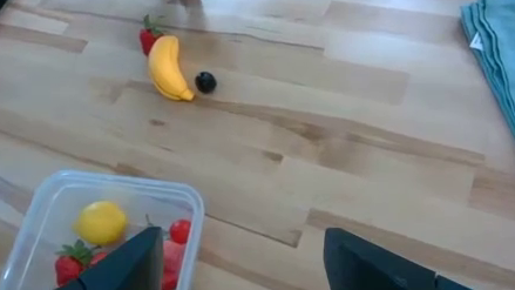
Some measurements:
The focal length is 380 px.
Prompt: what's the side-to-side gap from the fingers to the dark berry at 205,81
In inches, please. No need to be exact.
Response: 1 inch to the left.

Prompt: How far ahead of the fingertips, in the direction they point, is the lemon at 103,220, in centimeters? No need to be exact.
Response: Around 23 centimeters to go.

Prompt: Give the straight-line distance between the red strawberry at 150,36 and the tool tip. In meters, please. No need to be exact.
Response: 0.42 meters.

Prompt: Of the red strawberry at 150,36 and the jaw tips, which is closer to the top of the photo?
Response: The red strawberry at 150,36 is closer to the top edge than the jaw tips.

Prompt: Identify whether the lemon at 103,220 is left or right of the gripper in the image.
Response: Hmm, left.

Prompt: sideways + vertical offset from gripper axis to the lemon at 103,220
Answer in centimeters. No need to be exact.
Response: The gripper should go 12 centimeters left and 11 centimeters down.

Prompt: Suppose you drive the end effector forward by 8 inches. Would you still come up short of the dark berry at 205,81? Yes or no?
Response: yes

